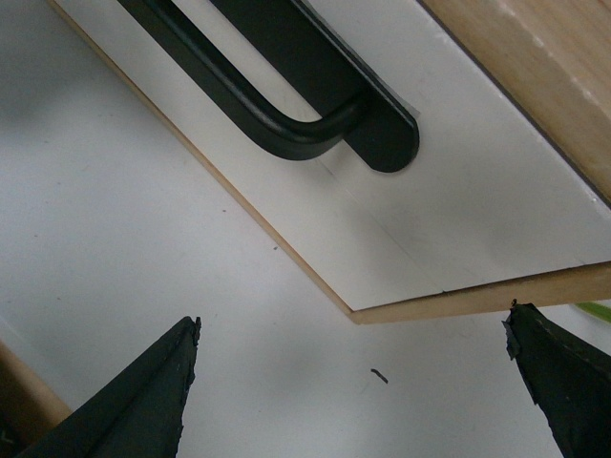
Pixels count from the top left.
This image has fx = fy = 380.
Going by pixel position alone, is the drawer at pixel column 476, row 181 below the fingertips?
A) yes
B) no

B

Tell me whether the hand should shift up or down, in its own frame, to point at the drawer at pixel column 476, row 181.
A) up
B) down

A

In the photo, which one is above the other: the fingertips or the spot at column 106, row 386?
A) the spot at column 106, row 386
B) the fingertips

B

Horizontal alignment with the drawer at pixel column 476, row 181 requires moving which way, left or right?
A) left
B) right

B

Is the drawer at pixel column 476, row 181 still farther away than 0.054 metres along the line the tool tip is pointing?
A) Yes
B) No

B

